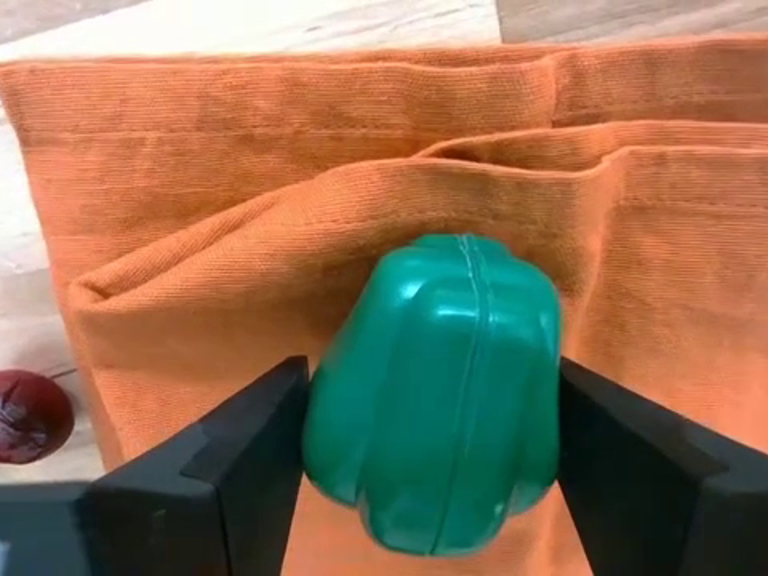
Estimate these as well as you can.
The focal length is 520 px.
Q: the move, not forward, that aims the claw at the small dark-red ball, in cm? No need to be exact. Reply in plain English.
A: Move 9 centimeters left and 1 centimeter down to align with the small dark-red ball.
